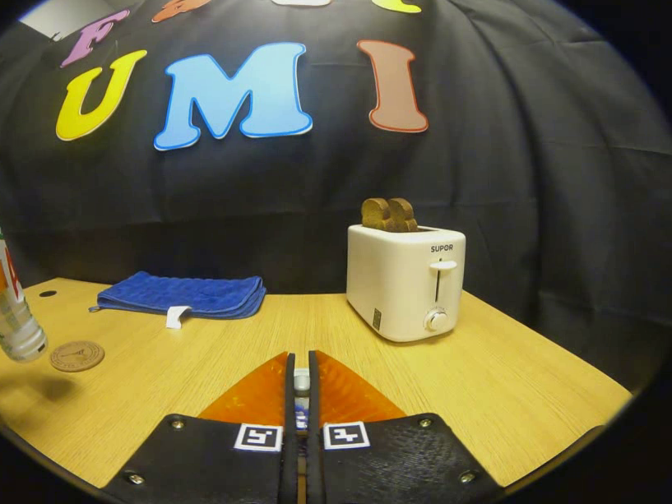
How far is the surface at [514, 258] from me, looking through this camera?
About 0.529 metres

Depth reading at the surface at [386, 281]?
About 0.331 metres

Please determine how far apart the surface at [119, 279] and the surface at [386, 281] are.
About 0.642 metres

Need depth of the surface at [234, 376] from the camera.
About 0.250 metres

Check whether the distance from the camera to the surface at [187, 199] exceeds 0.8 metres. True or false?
False

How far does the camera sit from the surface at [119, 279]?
About 0.503 metres

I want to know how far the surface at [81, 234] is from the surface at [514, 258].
About 1.114 metres

